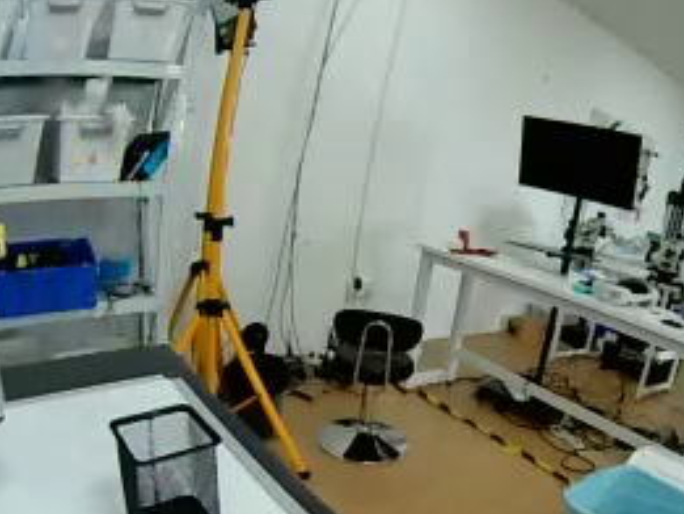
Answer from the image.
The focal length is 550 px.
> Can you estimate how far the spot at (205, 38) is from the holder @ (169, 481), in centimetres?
242.3 centimetres.
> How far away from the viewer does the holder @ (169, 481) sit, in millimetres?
394 millimetres.
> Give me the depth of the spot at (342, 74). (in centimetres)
288.1 centimetres.
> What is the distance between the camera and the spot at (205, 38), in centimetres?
242.7 centimetres.
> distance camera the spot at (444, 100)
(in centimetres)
328.3 centimetres.
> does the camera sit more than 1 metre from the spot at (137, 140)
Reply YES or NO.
YES.
